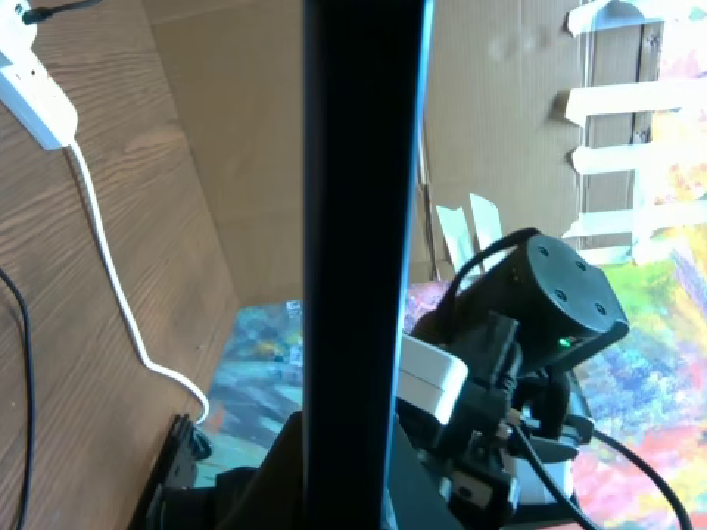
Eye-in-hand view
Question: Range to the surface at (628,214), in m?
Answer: 1.012 metres

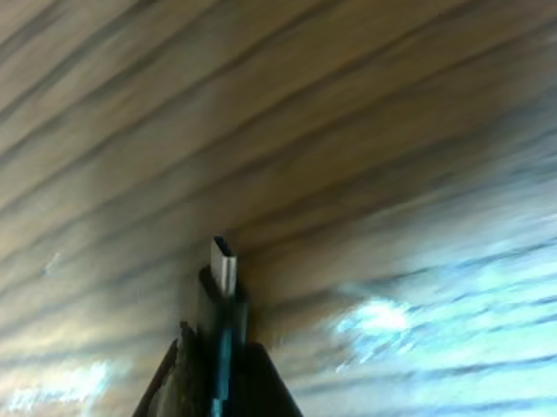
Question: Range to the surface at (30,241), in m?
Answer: 0.096 metres

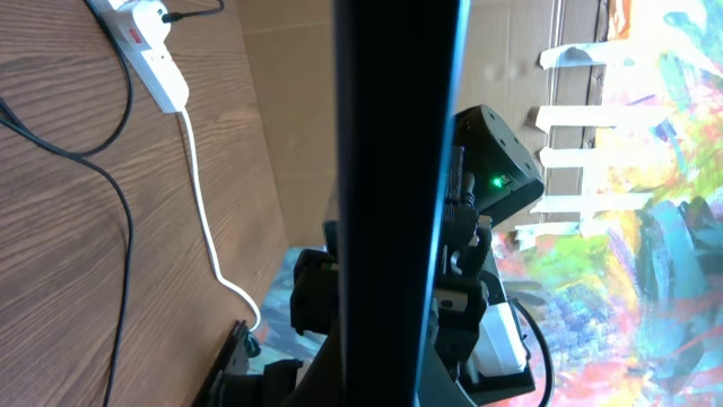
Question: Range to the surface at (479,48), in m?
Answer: 0.869 metres

